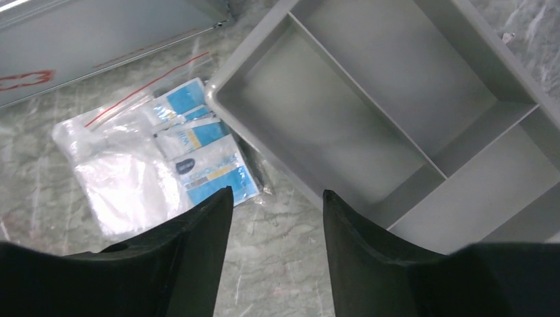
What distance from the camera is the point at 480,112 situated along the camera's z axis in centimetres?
20.1

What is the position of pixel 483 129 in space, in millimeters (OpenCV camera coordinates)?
(135, -19, 189)

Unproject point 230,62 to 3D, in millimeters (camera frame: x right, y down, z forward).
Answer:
(-29, -56, 173)

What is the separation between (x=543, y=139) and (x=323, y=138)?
5.79 inches

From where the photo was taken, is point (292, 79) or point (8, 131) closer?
point (292, 79)

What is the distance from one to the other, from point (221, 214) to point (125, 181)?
0.131 m

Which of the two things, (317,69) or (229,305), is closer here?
(317,69)

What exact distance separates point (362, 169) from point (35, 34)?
0.196m

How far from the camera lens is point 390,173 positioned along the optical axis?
217 mm

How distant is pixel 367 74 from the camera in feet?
0.657

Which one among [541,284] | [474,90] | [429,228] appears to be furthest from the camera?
[429,228]

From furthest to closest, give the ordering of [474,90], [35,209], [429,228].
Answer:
[35,209], [429,228], [474,90]

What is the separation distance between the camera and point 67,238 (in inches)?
9.93

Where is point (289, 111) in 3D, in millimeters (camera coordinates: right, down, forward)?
(7, -34, 211)

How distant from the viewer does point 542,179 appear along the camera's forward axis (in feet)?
0.687

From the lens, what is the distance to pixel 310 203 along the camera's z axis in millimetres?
228

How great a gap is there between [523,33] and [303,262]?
227 mm

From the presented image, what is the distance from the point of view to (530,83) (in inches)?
6.39

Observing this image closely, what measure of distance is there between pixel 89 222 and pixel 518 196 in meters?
0.342

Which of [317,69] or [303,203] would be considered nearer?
[317,69]

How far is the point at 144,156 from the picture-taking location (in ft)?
0.696

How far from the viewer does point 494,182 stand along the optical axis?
0.698 ft

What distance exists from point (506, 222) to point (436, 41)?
148mm
